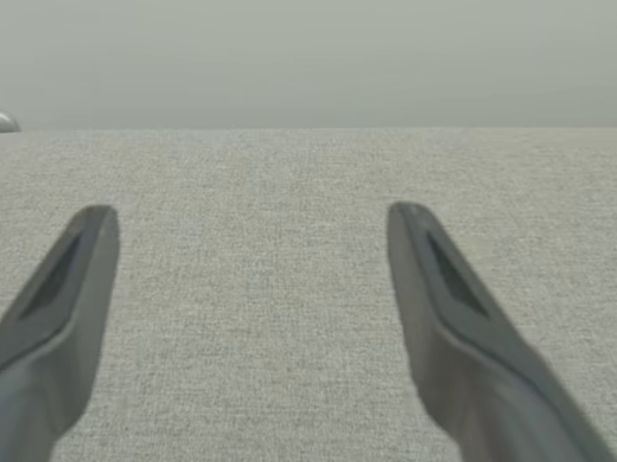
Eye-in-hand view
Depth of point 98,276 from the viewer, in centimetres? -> approx. 8.9 centimetres
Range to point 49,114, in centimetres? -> approx. 71.5 centimetres
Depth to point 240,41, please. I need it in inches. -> approx. 26.0 inches
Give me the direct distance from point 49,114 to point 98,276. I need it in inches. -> approx. 27.1 inches
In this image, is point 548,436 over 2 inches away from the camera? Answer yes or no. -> yes
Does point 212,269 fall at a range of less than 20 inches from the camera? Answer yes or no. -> yes
